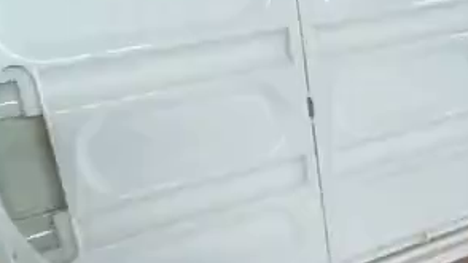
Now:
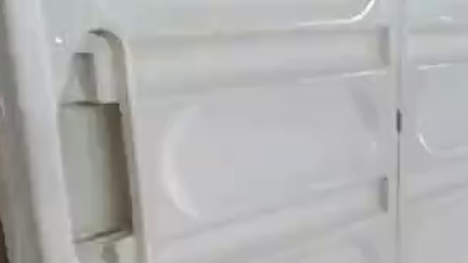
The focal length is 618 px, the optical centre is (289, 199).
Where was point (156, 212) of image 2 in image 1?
[79, 194]
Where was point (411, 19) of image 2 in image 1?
[314, 18]
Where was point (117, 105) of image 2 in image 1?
[41, 117]
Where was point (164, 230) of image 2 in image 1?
[88, 207]
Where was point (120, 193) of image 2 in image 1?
[50, 181]
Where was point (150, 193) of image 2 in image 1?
[71, 180]
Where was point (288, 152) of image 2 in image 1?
[197, 141]
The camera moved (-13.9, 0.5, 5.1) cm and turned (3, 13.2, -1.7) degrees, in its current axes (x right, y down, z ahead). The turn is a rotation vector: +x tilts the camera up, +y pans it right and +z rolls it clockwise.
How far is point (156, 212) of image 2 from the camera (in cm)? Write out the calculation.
Match in image 1: (79, 194)
Lens distortion: small
Without the rotation = (79, 194) rotated by (-3, -13.2, 1.7) degrees = (-97, 219)
Shift in x = -97 − 156 = -253 px
Pixels from centre = -97 − 289 = -386 px
Depth = (focal length × move right − pixels from centre × move ahead) ÷ shift = (618 × (-13.9) − (-386) × 5.1) ÷ (-253) = (-8590.2 − (-1968.6)) ÷ (-253) = -6621.6 ÷ (-253) = 26.2 cm
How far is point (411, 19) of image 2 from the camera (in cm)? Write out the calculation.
Match in image 1: (314, 18)
Lens distortion: small
Without the rotation = (314, 18) rotated by (-3, -13.2, 1.7) degrees = (176, 49)
Shift in x = 176 − 411 = -235 px
Pixels from centre = 176 − 289 = -113 px
Depth = (focal length × move right − pixels from centre × move ahead) ÷ shift = (618 × (-13.9) − (-113) × 5.1) ÷ (-235) = (-8590.2 − (-576.3)) ÷ (-235) = -8013.9 ÷ (-235) = 34.1 cm
